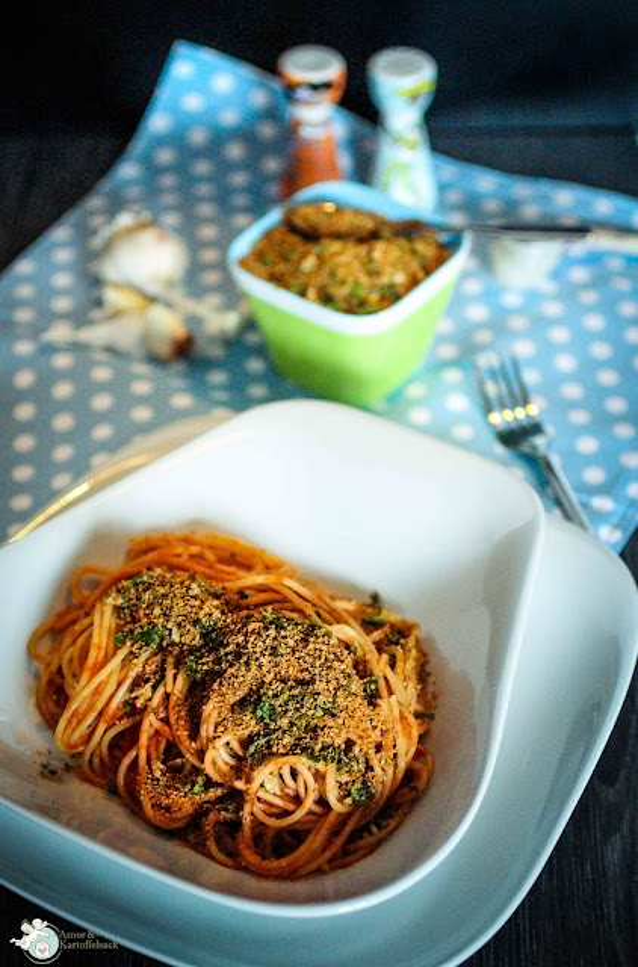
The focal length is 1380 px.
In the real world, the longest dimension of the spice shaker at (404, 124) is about 0.084 m.
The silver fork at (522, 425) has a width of 0.023 m.
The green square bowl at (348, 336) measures 0.102 m across.
